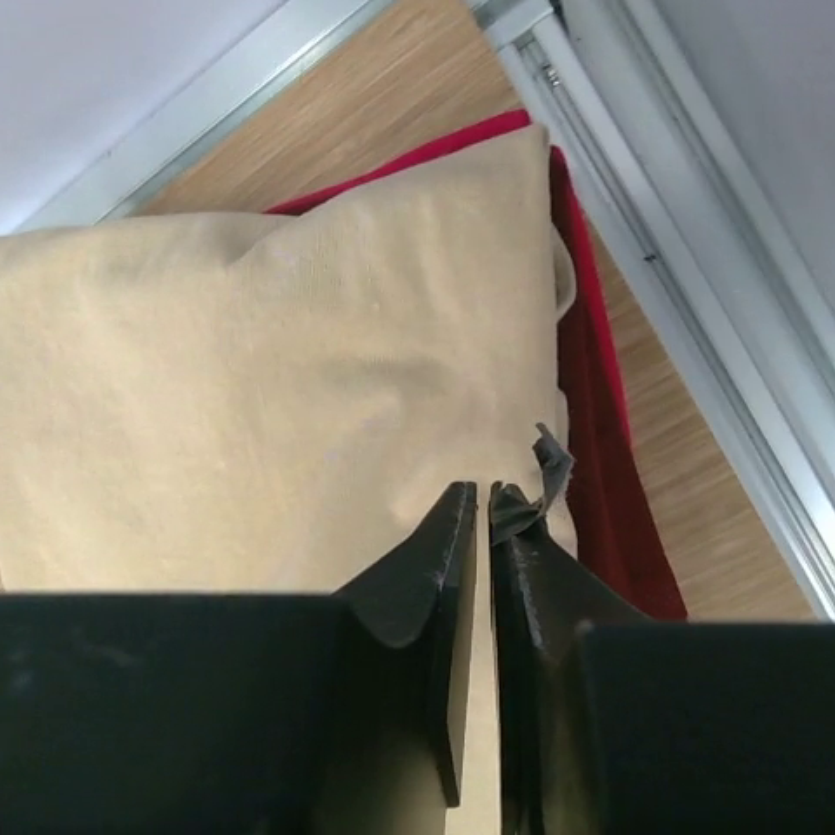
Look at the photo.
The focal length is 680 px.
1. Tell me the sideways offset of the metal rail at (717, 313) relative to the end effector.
3.5 inches to the right
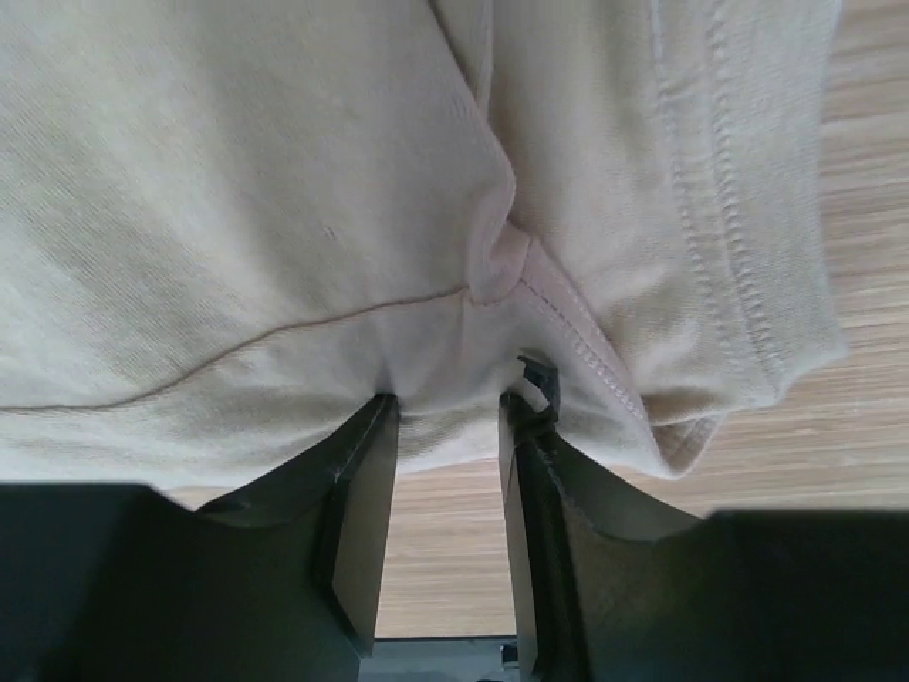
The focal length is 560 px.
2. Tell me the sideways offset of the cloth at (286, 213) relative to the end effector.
1.2 inches to the left
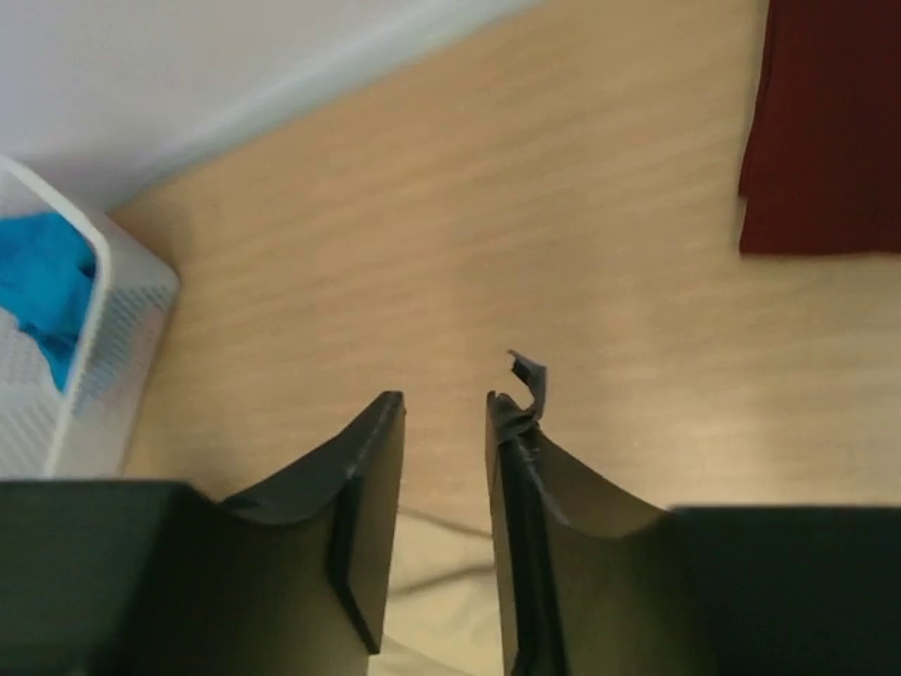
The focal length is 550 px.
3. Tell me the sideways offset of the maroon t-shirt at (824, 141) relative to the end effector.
7.9 inches to the right
